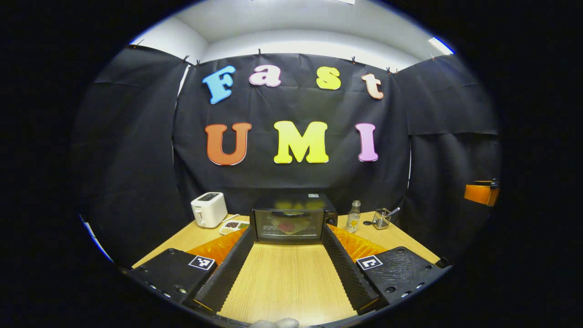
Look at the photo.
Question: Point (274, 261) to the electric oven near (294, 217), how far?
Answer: Roughly 8.5 in.

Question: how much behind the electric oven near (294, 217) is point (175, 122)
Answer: Roughly 7.6 in.

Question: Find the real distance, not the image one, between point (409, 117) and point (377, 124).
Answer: Roughly 14.4 in.

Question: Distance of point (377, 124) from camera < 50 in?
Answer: Yes.

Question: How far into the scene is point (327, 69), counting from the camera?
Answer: Roughly 34.6 in.

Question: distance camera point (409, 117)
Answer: Roughly 32.6 in.

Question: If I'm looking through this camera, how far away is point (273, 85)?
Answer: Roughly 34.2 in.

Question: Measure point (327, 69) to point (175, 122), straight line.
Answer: Roughly 48.1 in.

